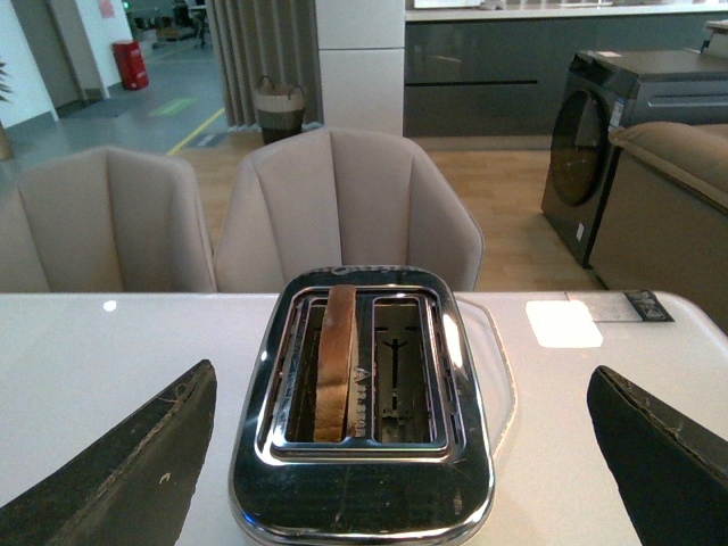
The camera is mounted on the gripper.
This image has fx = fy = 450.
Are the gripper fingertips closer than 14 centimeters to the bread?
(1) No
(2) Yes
(1) No
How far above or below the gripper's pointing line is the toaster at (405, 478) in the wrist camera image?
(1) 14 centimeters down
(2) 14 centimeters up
(1) 14 centimeters down
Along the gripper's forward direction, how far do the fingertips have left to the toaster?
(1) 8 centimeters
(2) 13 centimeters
(1) 8 centimeters
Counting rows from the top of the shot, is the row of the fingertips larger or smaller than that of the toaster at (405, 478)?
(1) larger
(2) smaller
(2) smaller
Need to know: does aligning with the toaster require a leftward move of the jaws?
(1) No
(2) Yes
(1) No
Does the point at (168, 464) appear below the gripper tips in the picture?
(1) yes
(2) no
(1) yes
